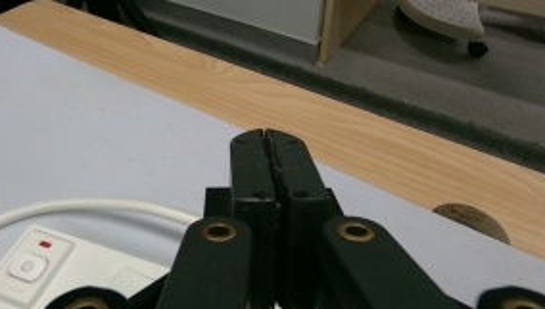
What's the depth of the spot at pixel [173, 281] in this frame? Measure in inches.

About 2.3 in from the camera.

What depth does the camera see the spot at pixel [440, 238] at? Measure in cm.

25.7 cm from the camera.

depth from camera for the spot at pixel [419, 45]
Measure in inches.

I'd say 63.6 in.

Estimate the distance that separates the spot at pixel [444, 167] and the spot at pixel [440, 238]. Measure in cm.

roughly 8.5 cm

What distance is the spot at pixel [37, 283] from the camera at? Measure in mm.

Depth: 190 mm.

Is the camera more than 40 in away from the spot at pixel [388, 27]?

Yes.

